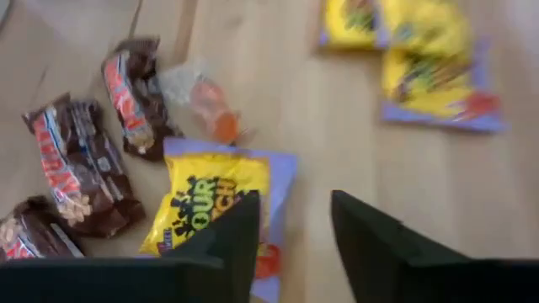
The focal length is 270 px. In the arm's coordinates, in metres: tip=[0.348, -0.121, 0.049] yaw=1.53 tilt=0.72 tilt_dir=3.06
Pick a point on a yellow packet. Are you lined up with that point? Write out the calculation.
Yellow packet: pixel (210, 198)
Where the gripper would land if it went straight down: (286, 220)
Gap right in the picture ≈ -0.042 m
Gap up in the picture ≈ 0.009 m
Picture right, in the arm's axes = (cos(yaw), sin(yaw)) = (cos(1.53), sin(1.53)) = (0.041, 0.999)
Picture up, in the arm's axes = (-sin(yaw), cos(yaw)) = (-0.999, 0.041)
Move = gap right · picture right + gap up · picture up = -0.042 · (0.041, 0.999) + 0.009 · (-0.999, 0.041) = (-0.011, -0.042) m
Goal = tip + move = (0.348, -0.121) + (-0.011, -0.042) = (0.337, -0.163) m
Length of the move = √((-0.011)² + (-0.042)²) = 0.043 m
Lined up (within 0.02 m)? 0.043 ≥ 0.02, so no
